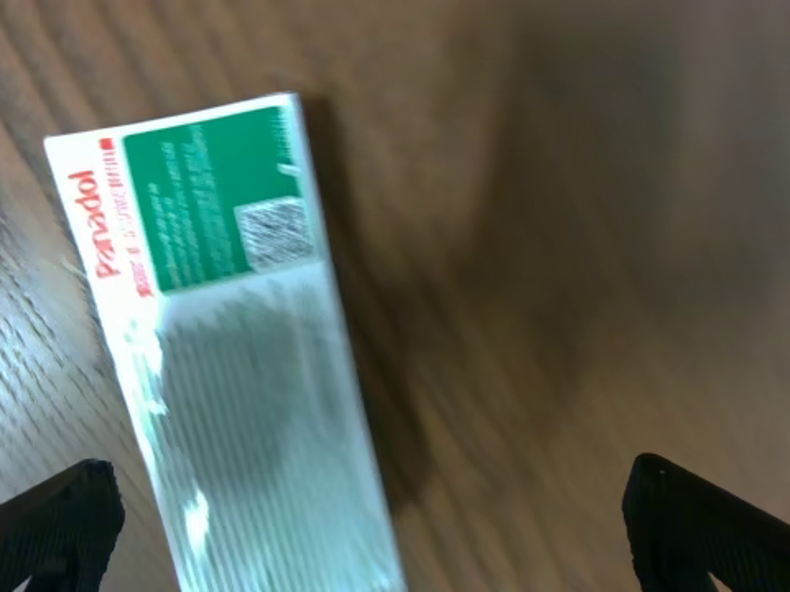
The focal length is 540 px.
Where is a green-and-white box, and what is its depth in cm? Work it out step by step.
Location: (188, 194)
Endpoints: (123, 386), (346, 337)
Size in the image = sqrt((346 - 123)^2 + (386 - 337)^2) = 228 px
Physical size ≈ 4.8 cm
Depth = focal length * physical size / size in the image = 540 * 4.8 / 228 = 11.4 cm
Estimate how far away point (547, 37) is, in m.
0.151
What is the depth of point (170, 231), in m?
0.110
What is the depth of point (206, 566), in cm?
11.8
